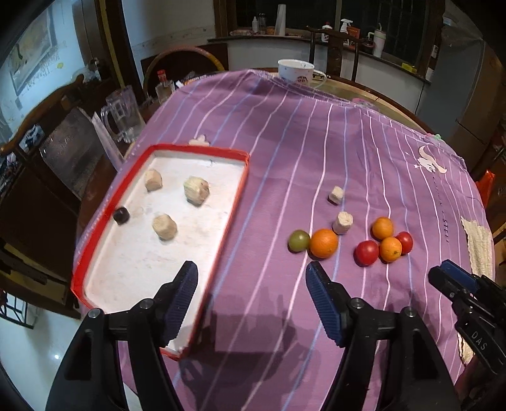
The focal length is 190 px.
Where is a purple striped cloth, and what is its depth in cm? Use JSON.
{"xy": [271, 357], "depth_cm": 16.9}
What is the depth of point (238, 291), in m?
0.212
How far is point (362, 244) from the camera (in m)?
0.218
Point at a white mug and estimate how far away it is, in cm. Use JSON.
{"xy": [292, 70], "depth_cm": 39.4}
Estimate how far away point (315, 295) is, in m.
0.097
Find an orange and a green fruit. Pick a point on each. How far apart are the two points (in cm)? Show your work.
Orange: pixel (324, 243), depth ≈ 21.3 cm
Green fruit: pixel (299, 239), depth ≈ 22.7 cm
Offset in the image plane ≈ 2.7 cm
Depth offset = 22.7 − 21.3 = 1.4 cm
Straight-line distance = √(offset in the image plane² + depth offset²) = √(2.7² + 1.4²) = 3.0 cm
